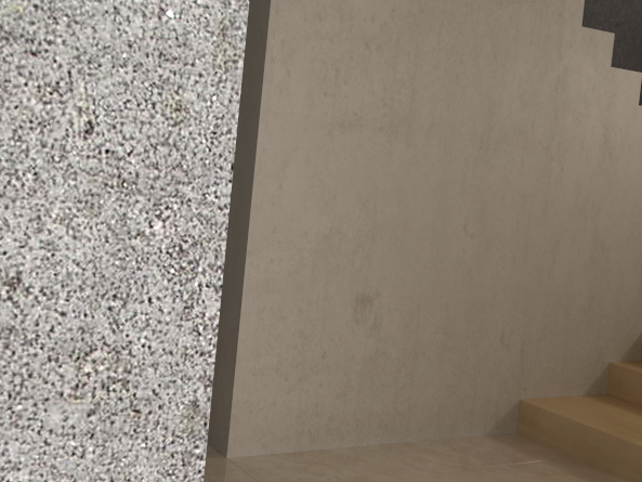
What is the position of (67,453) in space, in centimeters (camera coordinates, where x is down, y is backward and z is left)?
(11, -49, 13)

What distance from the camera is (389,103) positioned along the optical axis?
4.44 m

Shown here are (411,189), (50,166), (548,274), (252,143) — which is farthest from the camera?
(548,274)

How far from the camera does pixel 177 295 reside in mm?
505

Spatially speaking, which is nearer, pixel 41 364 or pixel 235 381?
pixel 41 364

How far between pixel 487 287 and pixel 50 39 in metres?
4.57

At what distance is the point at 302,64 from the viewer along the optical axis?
417cm

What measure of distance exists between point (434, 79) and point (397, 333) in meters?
1.22

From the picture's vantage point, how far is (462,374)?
16.0 feet

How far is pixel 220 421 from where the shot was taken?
4301 mm

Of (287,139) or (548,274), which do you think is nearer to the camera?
(287,139)

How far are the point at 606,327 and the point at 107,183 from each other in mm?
5230

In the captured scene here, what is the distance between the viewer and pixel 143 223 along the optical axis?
0.49 meters

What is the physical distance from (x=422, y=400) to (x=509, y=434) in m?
0.61

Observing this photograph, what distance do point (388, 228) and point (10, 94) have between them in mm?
4107

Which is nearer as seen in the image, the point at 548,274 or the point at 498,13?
the point at 498,13

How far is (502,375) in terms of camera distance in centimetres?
503

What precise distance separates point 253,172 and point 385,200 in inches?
28.0

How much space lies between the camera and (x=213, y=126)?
503 millimetres

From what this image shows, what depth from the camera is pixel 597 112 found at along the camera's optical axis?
5.15 m

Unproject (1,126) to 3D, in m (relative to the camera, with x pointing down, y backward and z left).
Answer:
(-0.05, -0.45, 0.15)

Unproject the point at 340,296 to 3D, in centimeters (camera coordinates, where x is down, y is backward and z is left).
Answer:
(25, -444, -9)

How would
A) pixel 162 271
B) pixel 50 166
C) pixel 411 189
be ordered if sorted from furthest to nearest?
pixel 411 189 → pixel 162 271 → pixel 50 166
